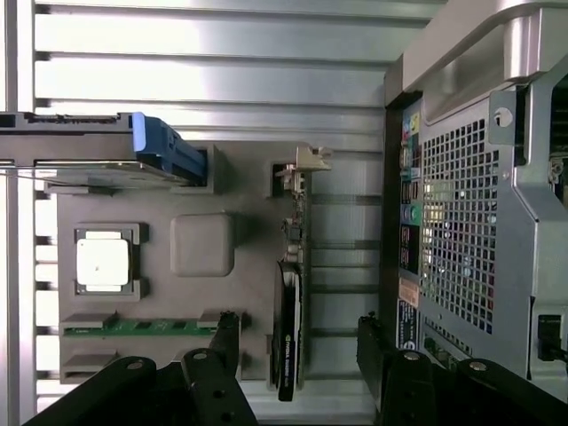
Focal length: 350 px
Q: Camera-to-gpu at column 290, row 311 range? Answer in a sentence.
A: Along the camera's viewing axis, the gpu at column 290, row 311 is 230 mm out.
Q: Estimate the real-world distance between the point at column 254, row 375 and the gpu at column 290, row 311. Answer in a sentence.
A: The estimated distance from the gpu at column 290, row 311 to the point at column 254, row 375 is 115 mm.
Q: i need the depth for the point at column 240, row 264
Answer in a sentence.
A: The distance from the camera to the point at column 240, row 264 is 304 mm.
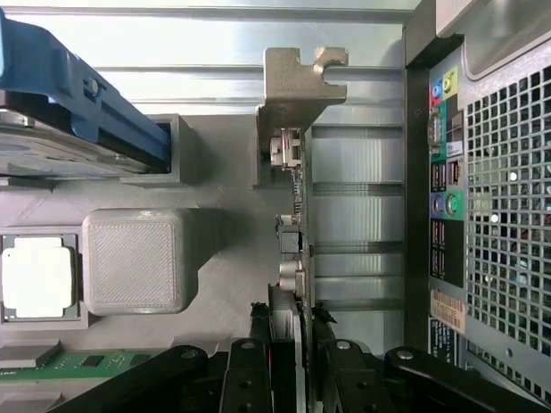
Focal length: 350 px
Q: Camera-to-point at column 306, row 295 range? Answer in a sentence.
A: Along the camera's viewing axis, the point at column 306, row 295 is 137 mm out.
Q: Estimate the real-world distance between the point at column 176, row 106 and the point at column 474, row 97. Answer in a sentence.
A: The estimated distance from the point at column 474, row 97 to the point at column 176, row 106 is 180 mm.
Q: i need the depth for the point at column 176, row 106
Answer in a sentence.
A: The distance from the camera to the point at column 176, row 106 is 239 mm.
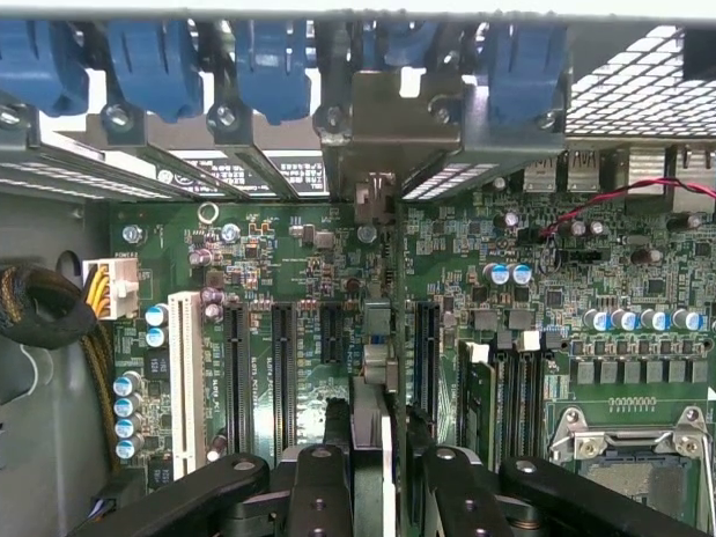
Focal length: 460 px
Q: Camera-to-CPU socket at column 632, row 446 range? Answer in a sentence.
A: Along the camera's viewing axis, the CPU socket at column 632, row 446 is 204 mm out.
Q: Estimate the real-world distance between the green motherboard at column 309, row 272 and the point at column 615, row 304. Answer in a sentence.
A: The estimated distance from the point at column 615, row 304 to the green motherboard at column 309, row 272 is 137 mm.
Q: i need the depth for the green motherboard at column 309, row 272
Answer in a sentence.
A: The distance from the camera to the green motherboard at column 309, row 272 is 197 mm.
